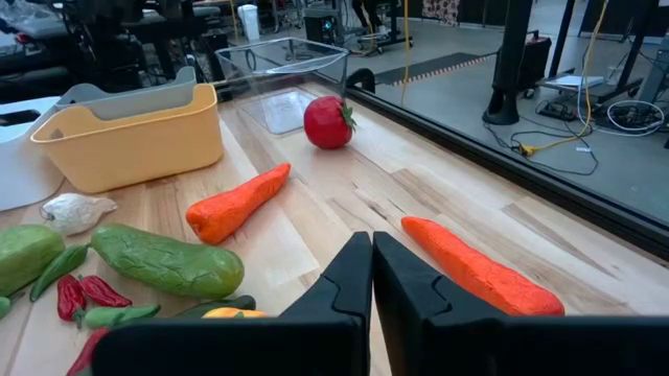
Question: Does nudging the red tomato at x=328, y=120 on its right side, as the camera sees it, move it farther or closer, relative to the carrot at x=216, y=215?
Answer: Closer.

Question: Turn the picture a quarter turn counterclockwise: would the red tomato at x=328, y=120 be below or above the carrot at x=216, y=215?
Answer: Above.

